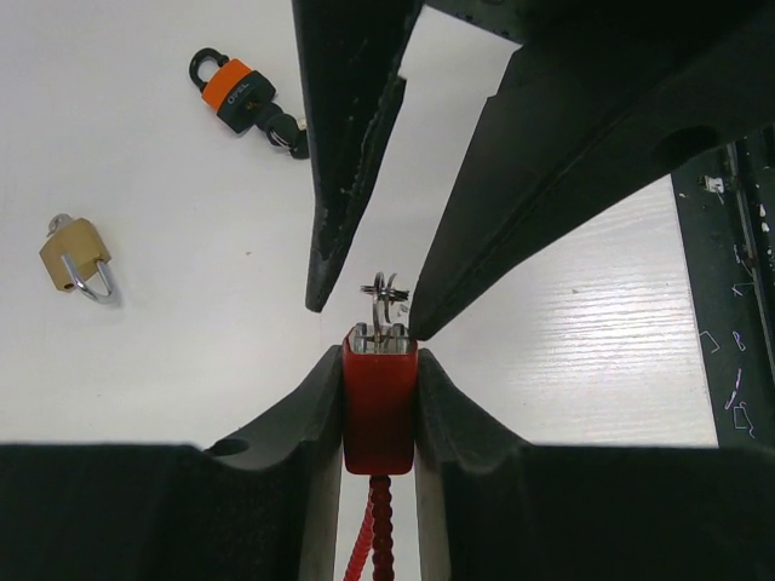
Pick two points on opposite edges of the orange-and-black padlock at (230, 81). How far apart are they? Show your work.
True size ≈ 4.0 cm
Opposite edges: (209, 105), (245, 65)
Size in pixels = √((245 − 209)² + (105 − 65)²) = 54 px
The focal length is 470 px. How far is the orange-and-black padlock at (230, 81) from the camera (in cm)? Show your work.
Distance from the camera = focal length × true size / size in pixels = 470 × 4.0 / 54 = 34.8 cm
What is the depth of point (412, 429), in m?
0.116
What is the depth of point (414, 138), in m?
0.338
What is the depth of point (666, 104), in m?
0.063
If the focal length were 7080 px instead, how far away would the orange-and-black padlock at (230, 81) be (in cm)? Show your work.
Distance from the camera = focal length × true size / size in pixels = 7080 × 4.0 / 54 = 524.4 cm
